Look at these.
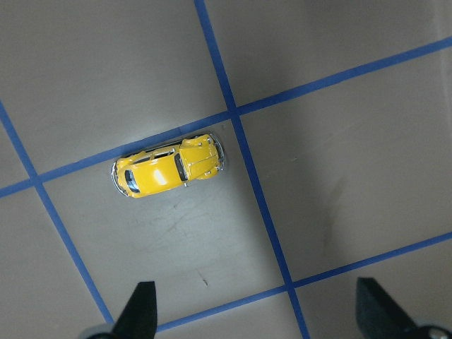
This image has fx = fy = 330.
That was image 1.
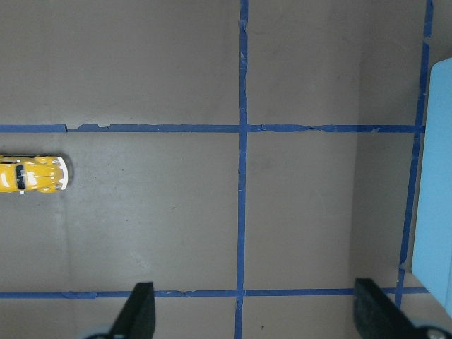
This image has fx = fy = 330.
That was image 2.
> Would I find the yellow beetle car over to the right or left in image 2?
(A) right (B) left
B
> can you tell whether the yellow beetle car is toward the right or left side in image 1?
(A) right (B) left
B
